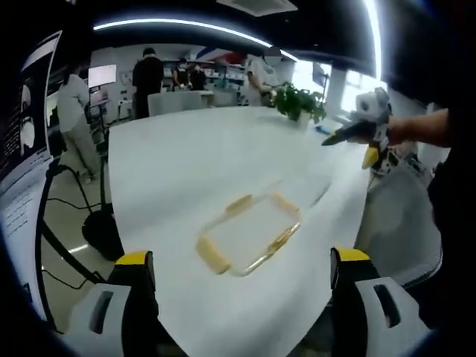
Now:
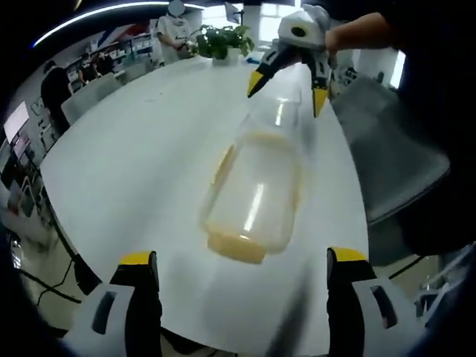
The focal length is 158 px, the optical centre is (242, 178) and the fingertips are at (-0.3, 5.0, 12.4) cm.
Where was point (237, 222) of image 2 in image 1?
[223, 243]
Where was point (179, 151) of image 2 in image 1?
[217, 182]
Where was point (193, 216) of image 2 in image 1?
[198, 226]
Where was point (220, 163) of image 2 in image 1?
[233, 201]
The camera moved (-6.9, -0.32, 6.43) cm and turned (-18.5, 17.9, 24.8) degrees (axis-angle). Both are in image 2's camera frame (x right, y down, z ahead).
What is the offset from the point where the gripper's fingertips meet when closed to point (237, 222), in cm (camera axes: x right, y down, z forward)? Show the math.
In image 1: (223, 243)
Lens distortion: small
Corrected for the turn = (223, 243) rotated by (18.5, -17.9, -24.8) degrees = (193, 204)
Shift in x = 193 − 237 = -44 px
Pixels from centre = 193 − 242 = -49 px
Depth = (focal length × move right − pixels from centre × move ahead) / shift = (158 × (-6.9) − (-49) × 6.43) / (-44) = (-1090.2 − (-315.07)) / (-44) = -775.13 / (-44) = 17.6 cm
Right of the camera = (x − centre x) × depth / focal length = (237 − 242) × 17.6 / 158 = -0.6 cm
Down from the camera = (y − centre y) × depth / focal length = (222 − 178) × 17.6 / 158 = 4.9 cm
Offset = (right, down, depth) − fingertips = (-0.6, 4.9, 17.6) − (-0.3, 5.0, 12.4) = (-0.3, -0.1, 5.2) cm
Would closing now pinch that exact spot? no
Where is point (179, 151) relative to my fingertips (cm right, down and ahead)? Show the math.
In image 1: (217, 182)
Lens distortion: too large to triangulate
Depth by eye ≈ 26.1 cm
Right of the camera ≈ -11.2 cm
Down from the camera ≈ -4.8 cm
Offset = (right, down, depth) − fingertips = (-11.2, -4.8, 26.1) − (-0.3, 5.0, 12.4) = (-10.9, -9.8, 13.7) cm
Would closing now pinch that exact spot? no
